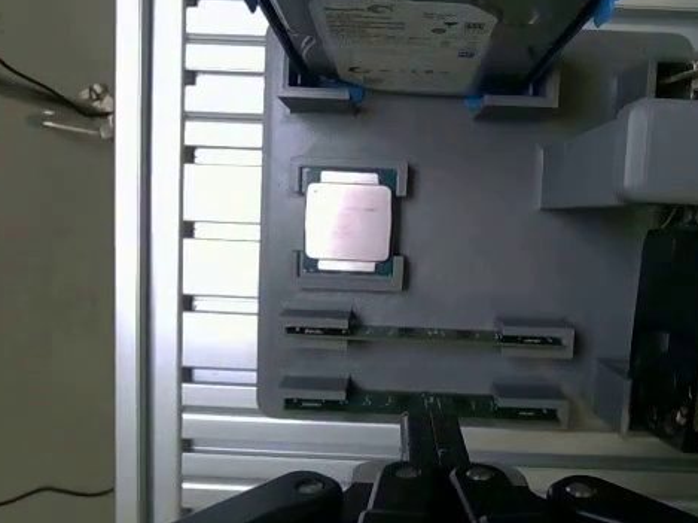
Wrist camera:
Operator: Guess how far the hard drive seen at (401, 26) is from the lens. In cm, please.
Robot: 19.8 cm
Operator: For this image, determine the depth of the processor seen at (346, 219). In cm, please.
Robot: 29.1 cm
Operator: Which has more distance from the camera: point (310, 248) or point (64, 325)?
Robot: point (64, 325)
